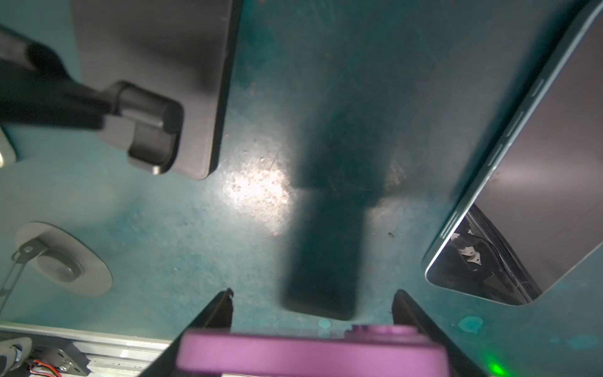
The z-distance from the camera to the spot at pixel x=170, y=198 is 146 millimeters.
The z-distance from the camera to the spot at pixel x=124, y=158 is 136 millimeters.
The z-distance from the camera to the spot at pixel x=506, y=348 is 166 millimeters.
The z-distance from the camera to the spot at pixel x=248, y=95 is 108 millimeters.
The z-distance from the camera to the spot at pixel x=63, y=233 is 176 millimeters.
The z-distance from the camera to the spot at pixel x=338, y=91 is 102 millimeters.
